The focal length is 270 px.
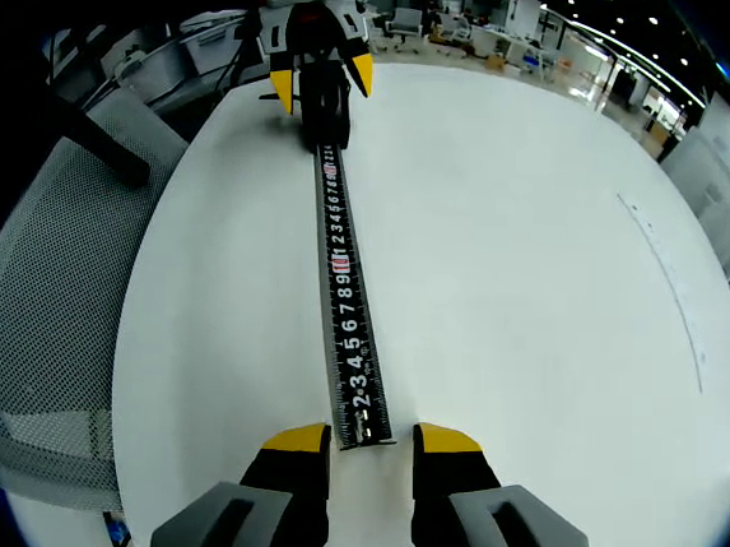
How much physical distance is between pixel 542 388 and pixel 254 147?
1.101 ft

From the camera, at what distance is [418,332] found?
0.152 metres

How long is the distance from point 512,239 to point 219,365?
8.90 inches

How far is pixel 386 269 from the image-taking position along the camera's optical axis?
0.568 ft

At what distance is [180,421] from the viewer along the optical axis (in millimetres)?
119

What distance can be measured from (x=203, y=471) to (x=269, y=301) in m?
0.118

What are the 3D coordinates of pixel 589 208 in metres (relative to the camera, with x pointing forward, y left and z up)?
(0.218, -0.249, 0.079)

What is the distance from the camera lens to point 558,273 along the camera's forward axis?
0.174m

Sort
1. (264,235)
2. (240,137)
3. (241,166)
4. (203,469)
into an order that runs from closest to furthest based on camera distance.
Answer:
(203,469), (264,235), (241,166), (240,137)

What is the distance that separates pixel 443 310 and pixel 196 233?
0.200 m

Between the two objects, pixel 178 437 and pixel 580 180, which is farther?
pixel 580 180

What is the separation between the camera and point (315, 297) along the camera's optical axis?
163mm

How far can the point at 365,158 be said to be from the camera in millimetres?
234

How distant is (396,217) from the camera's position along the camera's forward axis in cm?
19.6

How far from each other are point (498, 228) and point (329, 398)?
0.173 m

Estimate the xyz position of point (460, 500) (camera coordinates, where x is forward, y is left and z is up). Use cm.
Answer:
(4.8, -2.4, -5.8)

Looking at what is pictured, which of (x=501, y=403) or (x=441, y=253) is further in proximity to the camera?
(x=441, y=253)

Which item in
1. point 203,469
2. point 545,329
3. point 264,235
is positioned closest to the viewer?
point 203,469

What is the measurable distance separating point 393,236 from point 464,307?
0.069m

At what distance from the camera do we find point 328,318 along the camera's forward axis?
0.501 ft

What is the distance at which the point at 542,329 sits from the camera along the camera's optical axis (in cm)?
15.1

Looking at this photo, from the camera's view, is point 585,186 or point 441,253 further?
point 585,186

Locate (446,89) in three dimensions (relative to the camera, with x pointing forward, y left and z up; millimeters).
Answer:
(346, -127, 297)
